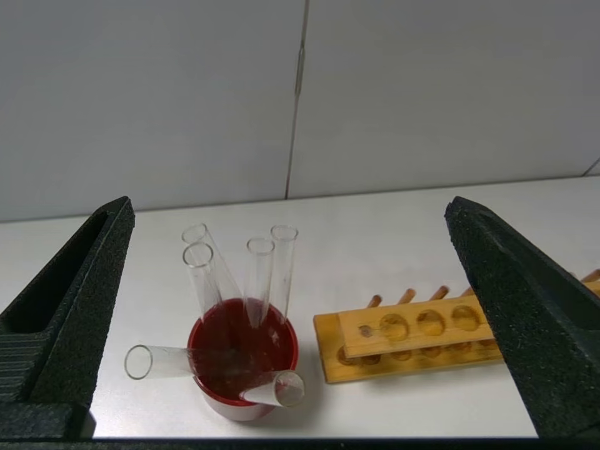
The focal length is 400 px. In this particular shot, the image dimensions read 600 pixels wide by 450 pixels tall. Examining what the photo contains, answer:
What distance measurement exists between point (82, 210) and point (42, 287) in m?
0.42

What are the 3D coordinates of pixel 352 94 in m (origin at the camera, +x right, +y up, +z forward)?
(0.049, 0.126, 0.394)

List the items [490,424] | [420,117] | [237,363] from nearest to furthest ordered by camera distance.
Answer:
[237,363] < [490,424] < [420,117]

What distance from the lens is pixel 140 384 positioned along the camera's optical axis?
0.36 meters

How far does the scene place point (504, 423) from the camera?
0.38m

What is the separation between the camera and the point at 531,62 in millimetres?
404

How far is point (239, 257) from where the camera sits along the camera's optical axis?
446mm

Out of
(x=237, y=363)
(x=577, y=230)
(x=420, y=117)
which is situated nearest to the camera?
(x=237, y=363)

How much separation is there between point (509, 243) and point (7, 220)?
0.53 meters

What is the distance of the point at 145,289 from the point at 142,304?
0.056 ft

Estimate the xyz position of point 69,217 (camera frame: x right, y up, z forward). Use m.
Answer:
(-0.278, 0.009, 0.459)

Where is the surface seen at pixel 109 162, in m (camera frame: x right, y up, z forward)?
(-0.200, 0.066, 0.403)

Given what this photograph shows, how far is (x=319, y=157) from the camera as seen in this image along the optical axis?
452 mm

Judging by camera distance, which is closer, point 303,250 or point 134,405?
point 134,405

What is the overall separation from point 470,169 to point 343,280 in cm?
22.0

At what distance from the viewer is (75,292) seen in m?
0.08

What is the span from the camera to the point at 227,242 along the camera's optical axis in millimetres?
457

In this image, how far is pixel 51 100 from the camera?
33.7 cm

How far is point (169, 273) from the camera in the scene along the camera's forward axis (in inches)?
16.88

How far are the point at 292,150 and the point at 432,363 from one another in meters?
0.25

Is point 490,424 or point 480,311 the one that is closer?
point 480,311

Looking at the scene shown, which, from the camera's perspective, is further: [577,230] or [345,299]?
[577,230]
